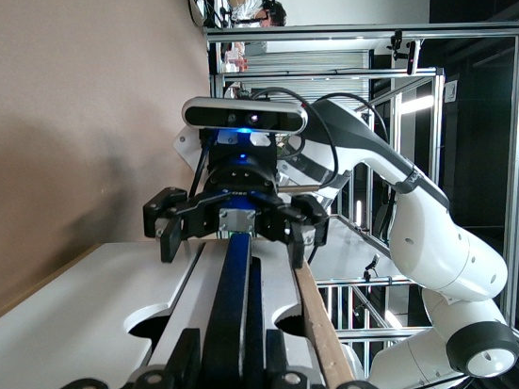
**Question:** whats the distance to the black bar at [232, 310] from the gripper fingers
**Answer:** 0.020 m

